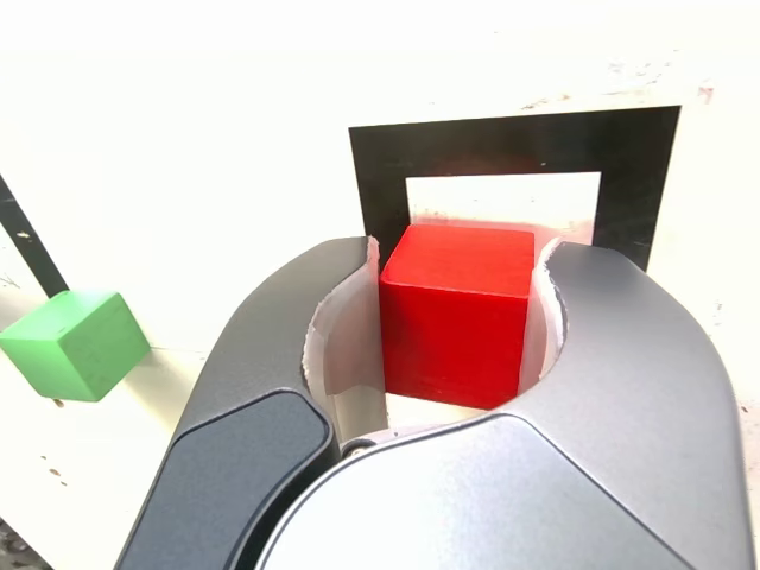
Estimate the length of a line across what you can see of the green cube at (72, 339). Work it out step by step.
Physical size ~ 5.5 cm
Opposite edges: (47, 302), (108, 391)
Size in pixels = sqrt((108 - 47)**2 + (391 - 302)**2) = 108 px
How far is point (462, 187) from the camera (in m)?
0.15
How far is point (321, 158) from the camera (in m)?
0.16
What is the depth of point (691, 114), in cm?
12.6
